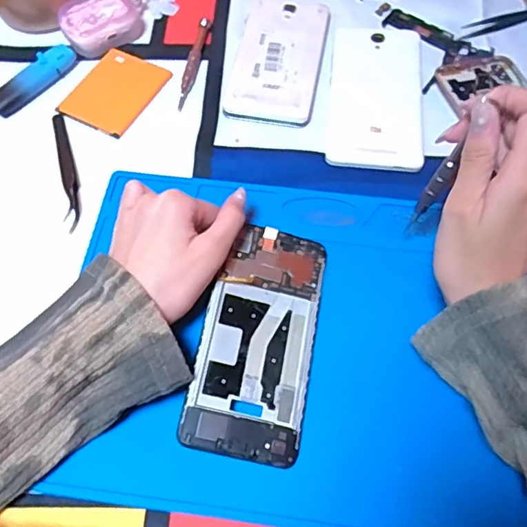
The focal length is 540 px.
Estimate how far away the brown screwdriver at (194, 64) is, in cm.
46.4
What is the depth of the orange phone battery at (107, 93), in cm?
45.2
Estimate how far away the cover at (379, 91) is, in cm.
44.2
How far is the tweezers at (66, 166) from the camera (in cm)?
40.8
